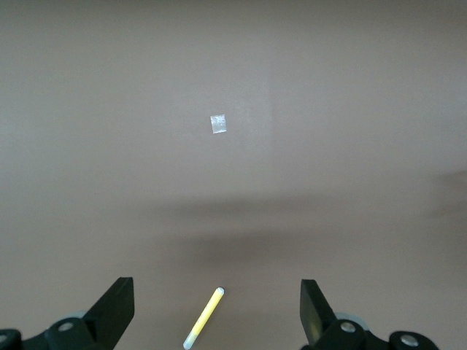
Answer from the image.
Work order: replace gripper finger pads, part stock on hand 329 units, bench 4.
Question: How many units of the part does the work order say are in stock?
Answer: The work order says 329 units are in stock.

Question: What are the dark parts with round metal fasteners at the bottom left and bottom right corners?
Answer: They are the fingers of the robot's gripper.

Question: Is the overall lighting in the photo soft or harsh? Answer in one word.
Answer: Soft

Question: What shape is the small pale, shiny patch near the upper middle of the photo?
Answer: Roughly square

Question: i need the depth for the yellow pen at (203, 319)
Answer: 20.3 inches

